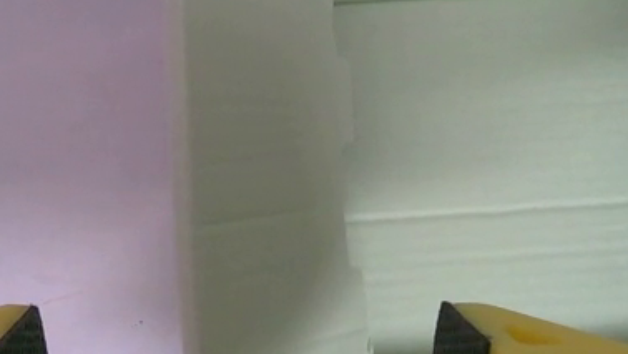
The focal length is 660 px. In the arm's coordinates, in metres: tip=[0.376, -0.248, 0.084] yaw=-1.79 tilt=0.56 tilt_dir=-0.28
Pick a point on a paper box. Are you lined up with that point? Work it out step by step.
Paper box: at (459, 19)
Going straight down, the gripper lands at: (232, 267)
Gap right in the image ~ 0.058 m
Gap up in the image ~ 0.060 m
Image right, in the arm's axes = (cos(yaw), sin(yaw)) = (cos(-1.79), sin(-1.79)) = (-0.217, -0.976)
Image up, in the arm's axes = (-sin(yaw), cos(yaw)) = (0.976, -0.217)
Move = gap right * image right + gap up * image up = 0.058 * (-0.217, -0.976) + 0.060 * (0.976, -0.217) = (0.046, -0.070) m
Goal = tip + move = (0.376, -0.248) + (0.046, -0.070) = (0.422, -0.318) m
Distance to move = sqrt(0.046**2 + (-0.070)**2) = 0.084 m
Lined up (within 0.02 m)? 0.084 >= 0.02, so no
